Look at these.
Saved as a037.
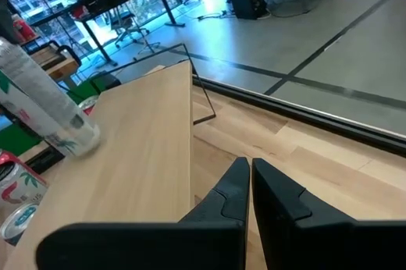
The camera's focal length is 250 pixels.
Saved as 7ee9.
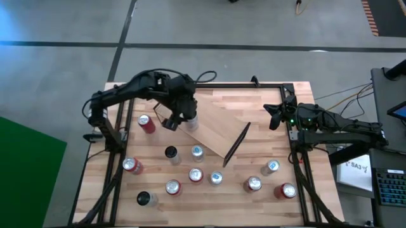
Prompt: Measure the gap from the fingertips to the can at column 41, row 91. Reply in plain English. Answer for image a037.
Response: Distance is 273 millimetres.

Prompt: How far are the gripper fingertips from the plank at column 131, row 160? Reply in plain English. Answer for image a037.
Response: The fingertips are 218 millimetres from the plank at column 131, row 160.

